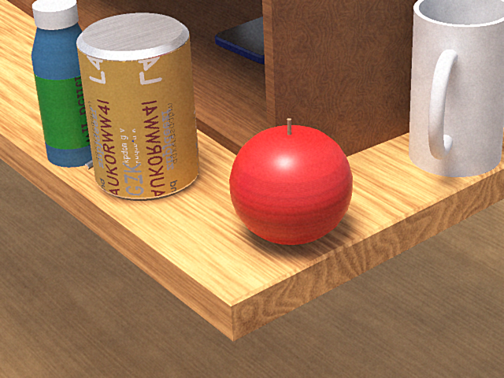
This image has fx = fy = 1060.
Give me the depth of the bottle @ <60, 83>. Approximately 0.734 m.
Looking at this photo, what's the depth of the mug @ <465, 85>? Approximately 0.697 m.
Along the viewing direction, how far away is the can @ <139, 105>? Approximately 0.683 m.
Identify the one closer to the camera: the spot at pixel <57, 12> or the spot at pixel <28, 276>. The spot at pixel <57, 12>.
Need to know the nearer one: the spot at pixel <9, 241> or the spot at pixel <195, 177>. The spot at pixel <195, 177>.
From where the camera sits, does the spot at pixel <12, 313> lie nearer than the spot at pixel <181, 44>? No.
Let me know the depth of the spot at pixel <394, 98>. Approximately 0.769 m.
